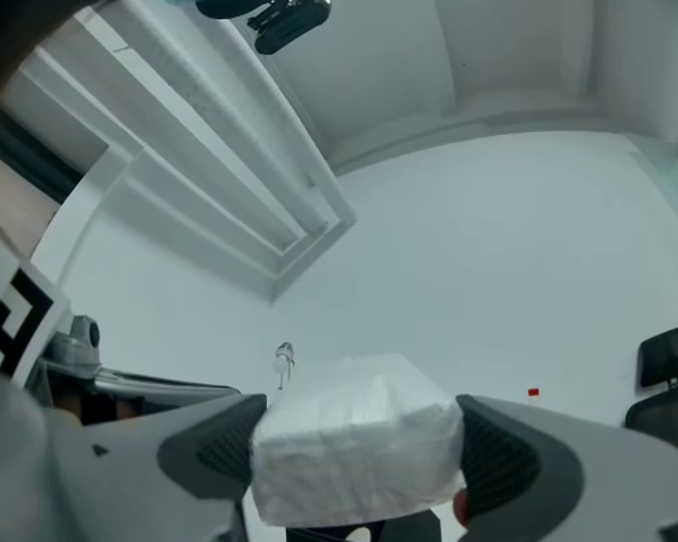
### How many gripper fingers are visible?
There are two gripper fingers visible.

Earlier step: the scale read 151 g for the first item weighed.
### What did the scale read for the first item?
The scale read 151 g for the first item.

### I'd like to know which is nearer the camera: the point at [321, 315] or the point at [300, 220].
point at [321, 315]

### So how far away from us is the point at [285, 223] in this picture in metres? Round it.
1.25

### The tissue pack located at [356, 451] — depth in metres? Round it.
0.05

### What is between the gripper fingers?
A white, plastic-wrapped pack is between the gripper fingers.

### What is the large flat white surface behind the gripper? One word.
Wall

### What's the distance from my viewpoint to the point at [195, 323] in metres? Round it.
0.77

